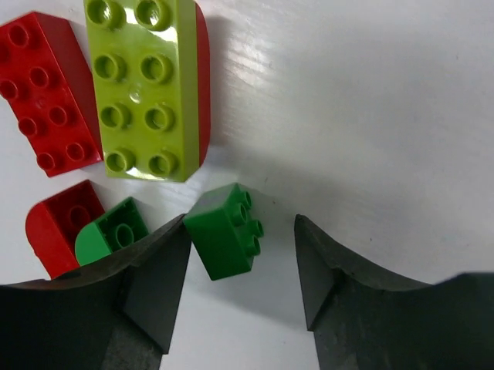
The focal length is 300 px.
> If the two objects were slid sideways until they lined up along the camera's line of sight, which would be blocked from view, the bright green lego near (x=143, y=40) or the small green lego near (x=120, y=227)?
the small green lego
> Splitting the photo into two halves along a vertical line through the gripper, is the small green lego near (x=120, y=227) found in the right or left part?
left
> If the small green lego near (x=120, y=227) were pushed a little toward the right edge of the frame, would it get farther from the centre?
no
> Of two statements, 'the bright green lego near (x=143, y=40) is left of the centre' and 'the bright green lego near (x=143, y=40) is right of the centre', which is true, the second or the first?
the first
